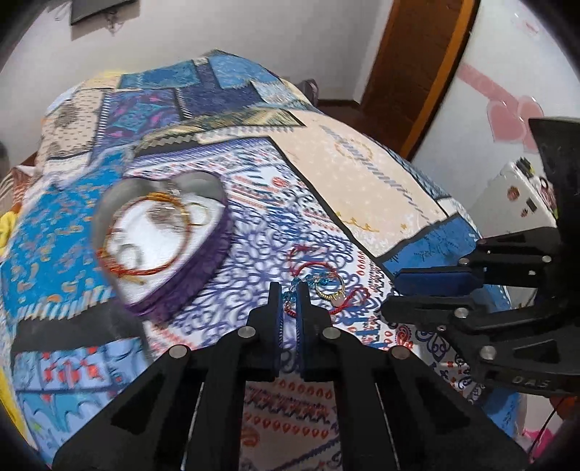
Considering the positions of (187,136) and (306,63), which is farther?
(306,63)

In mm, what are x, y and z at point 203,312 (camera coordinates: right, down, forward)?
(-51, 46, 118)

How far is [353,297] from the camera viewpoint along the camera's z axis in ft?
0.44

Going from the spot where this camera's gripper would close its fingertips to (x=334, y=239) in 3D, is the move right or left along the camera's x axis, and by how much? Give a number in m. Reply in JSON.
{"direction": "right", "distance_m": 0.034}

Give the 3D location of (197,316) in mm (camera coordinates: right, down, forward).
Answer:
(-55, 49, 116)

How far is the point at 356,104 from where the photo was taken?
6.232ft

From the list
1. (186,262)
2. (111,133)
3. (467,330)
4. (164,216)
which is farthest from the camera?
(111,133)

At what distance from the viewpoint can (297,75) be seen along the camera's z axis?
142.2 centimetres

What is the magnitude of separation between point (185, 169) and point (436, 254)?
0.25 m

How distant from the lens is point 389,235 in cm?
18.5

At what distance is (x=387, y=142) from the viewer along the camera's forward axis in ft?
5.54

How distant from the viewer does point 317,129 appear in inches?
11.94

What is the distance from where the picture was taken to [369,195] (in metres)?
0.22

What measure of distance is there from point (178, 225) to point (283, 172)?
121 millimetres

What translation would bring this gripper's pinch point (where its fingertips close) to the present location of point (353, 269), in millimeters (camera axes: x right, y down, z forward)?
(44, -10, 18)

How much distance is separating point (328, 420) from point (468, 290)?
4.15 inches

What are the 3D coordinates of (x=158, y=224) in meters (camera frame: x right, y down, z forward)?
(-0.085, -0.006, 0.126)

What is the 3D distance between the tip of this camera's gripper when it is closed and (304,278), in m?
0.01

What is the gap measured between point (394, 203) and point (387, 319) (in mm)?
139

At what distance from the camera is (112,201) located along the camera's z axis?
123 mm

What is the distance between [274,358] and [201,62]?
80.0 cm

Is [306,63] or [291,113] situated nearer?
[291,113]

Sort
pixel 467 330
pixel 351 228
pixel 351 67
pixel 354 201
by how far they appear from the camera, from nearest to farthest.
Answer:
pixel 467 330 → pixel 351 228 → pixel 354 201 → pixel 351 67

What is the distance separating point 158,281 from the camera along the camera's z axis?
10.1 centimetres

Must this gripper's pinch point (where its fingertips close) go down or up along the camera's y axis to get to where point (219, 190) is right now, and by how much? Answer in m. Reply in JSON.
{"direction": "up", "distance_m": 0.062}

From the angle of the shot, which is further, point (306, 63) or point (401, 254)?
point (306, 63)

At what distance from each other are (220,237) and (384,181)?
201mm
